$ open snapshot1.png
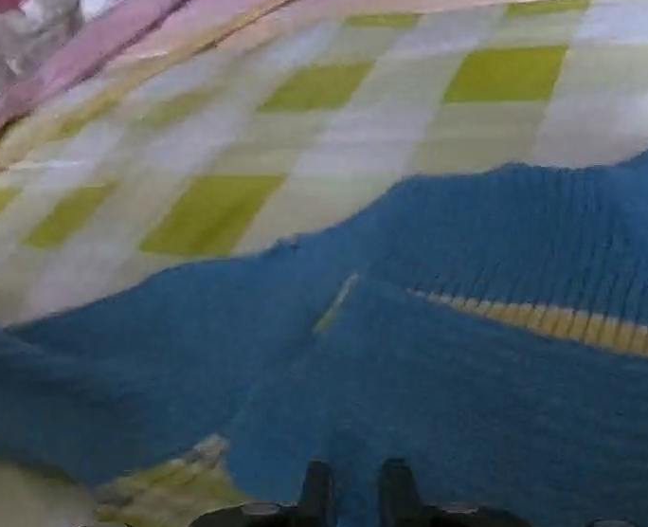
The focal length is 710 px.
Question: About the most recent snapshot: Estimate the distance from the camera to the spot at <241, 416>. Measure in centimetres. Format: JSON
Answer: {"estimate_cm": 21.4}

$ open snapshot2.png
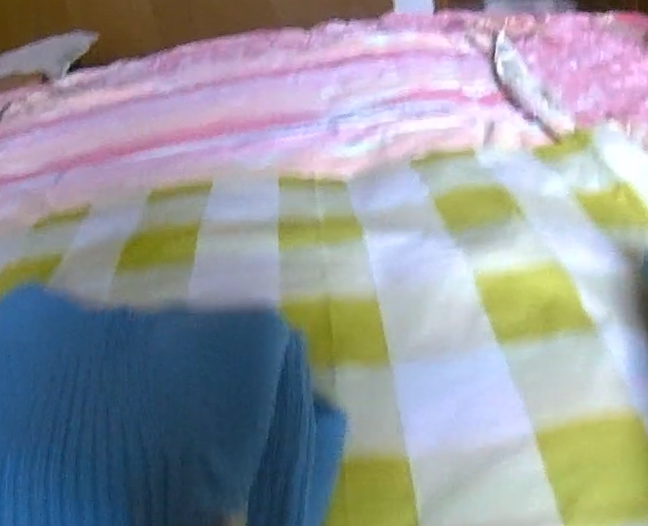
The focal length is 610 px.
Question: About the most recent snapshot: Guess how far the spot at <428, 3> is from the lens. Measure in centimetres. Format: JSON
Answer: {"estimate_cm": 244.0}

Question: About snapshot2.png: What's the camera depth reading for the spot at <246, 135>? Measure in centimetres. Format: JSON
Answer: {"estimate_cm": 63.3}

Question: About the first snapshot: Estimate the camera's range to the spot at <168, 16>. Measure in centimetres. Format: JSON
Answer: {"estimate_cm": 69.7}

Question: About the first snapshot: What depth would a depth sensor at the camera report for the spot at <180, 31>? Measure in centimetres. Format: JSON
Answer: {"estimate_cm": 64.0}

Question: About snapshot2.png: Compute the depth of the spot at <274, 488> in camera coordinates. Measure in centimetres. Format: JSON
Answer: {"estimate_cm": 16.2}

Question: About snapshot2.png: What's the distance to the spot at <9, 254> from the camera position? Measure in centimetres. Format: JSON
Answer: {"estimate_cm": 47.6}

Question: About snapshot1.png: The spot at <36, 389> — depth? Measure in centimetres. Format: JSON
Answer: {"estimate_cm": 25.4}

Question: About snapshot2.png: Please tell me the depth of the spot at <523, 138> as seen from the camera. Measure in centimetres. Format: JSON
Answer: {"estimate_cm": 53.9}

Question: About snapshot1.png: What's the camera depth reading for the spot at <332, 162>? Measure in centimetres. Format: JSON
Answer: {"estimate_cm": 33.2}

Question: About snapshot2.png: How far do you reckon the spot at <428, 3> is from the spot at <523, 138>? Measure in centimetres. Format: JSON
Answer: {"estimate_cm": 217.1}

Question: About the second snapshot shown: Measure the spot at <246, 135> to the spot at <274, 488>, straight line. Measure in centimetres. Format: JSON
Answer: {"estimate_cm": 51.5}

